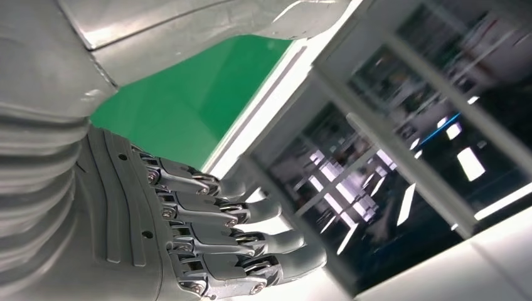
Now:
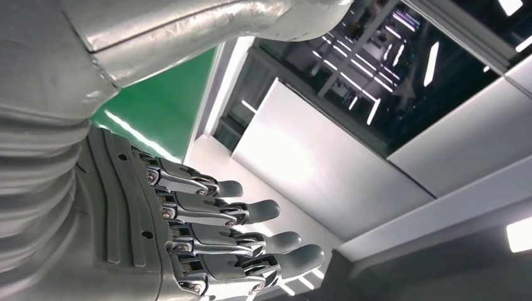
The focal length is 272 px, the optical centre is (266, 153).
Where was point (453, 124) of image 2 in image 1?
[424, 276]
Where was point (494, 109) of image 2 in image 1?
[463, 270]
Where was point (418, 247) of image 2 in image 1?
out of view
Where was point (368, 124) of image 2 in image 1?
[339, 253]
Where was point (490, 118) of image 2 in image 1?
[460, 279]
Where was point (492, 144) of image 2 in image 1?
out of view
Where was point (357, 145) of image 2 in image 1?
[327, 276]
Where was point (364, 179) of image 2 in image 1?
out of view
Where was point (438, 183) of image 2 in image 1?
out of view
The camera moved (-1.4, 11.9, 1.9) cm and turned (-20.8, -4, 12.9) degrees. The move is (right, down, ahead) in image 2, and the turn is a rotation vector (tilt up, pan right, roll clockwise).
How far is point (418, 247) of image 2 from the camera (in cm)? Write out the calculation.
Match in image 1: out of view, so can't triangulate
Depth by eye: about 333.9 cm
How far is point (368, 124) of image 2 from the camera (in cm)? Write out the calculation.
Match in image 1: (339, 253)
Lens distortion: small
With the camera's turn undone = (339, 253) rotated by (20.8, 4, -12.9) degrees = (365, 132)
Shift in y = 132 - 124 = 8 px, too small to triangulate
Depth by eye: about 321.9 cm
